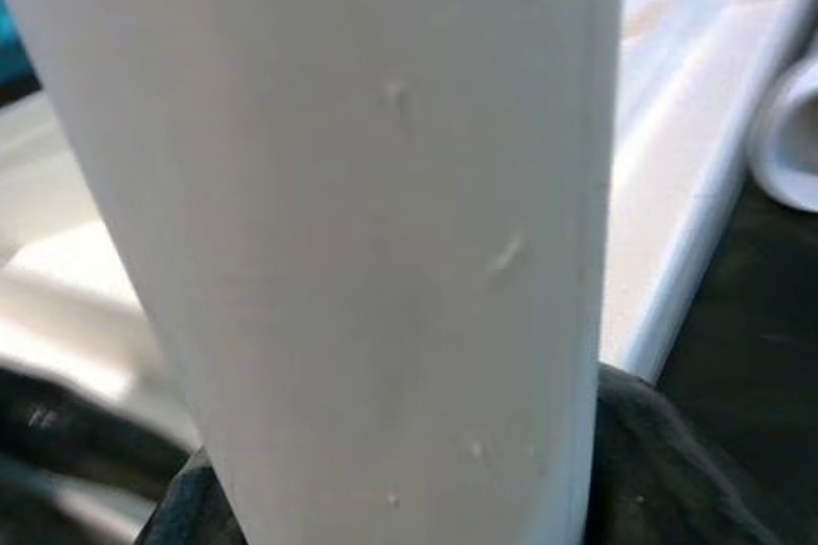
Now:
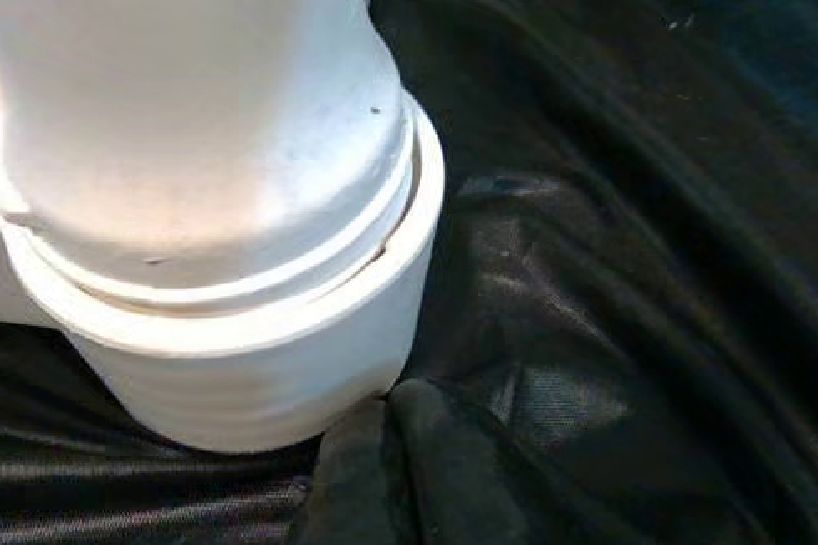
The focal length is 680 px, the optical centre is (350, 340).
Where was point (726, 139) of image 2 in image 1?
out of view
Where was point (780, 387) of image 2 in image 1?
out of view
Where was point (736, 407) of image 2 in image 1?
out of view
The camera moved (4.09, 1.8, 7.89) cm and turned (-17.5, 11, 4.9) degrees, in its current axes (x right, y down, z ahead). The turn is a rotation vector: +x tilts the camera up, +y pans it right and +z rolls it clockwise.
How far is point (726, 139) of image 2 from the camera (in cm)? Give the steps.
Match in image 1: out of view, so can't triangulate
Depth ≈ 13.7 cm
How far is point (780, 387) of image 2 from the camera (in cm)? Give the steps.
Match in image 1: out of view, so can't triangulate
Depth ≈ 10.8 cm
